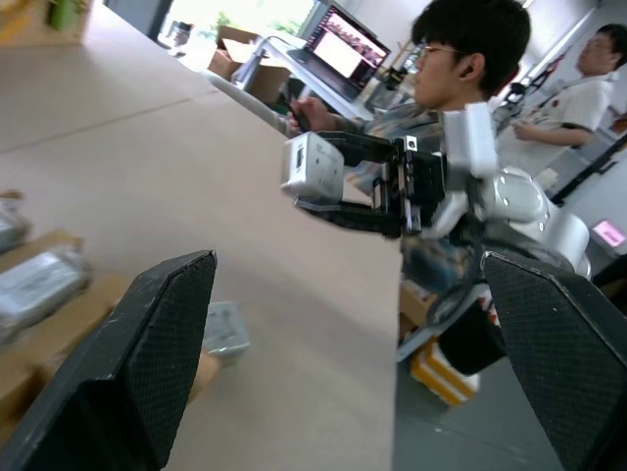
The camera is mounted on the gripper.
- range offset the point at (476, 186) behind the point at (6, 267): 10.4 centimeters.
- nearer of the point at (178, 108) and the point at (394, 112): The point at (178, 108).
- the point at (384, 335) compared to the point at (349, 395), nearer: The point at (349, 395).
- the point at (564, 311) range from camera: 7.2 centimeters.
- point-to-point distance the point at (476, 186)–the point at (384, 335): 18.6 centimeters.
